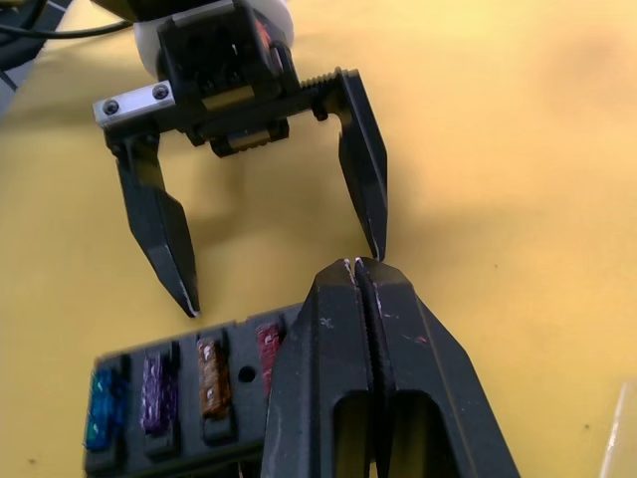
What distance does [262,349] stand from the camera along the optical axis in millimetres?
108

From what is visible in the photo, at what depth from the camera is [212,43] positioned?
0.435 feet

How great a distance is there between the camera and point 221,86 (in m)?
0.134

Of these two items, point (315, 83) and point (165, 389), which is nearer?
point (165, 389)

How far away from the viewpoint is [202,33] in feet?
0.431

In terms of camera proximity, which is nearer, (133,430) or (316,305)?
(316,305)

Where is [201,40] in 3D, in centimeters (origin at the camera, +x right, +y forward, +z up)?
(-4.0, 13.3, 6.8)

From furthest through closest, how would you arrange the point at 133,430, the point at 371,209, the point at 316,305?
the point at 371,209 → the point at 133,430 → the point at 316,305

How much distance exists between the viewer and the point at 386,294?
2.90 inches

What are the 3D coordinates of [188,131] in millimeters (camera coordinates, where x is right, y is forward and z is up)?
(-53, 158, 43)

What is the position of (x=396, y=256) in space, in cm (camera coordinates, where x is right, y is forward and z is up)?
(3.2, 15.9, -0.7)

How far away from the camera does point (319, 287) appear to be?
0.075 meters

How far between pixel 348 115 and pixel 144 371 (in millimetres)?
115

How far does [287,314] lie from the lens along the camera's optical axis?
112mm

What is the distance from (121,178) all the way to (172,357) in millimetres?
76

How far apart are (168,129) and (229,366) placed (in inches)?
3.94

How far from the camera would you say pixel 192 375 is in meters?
0.109

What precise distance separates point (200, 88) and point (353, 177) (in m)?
0.064

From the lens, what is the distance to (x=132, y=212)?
14.7 centimetres

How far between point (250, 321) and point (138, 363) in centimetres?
3.4

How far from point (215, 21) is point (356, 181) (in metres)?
0.073

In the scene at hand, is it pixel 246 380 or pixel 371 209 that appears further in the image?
pixel 371 209

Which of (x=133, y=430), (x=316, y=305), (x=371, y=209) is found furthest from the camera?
(x=371, y=209)
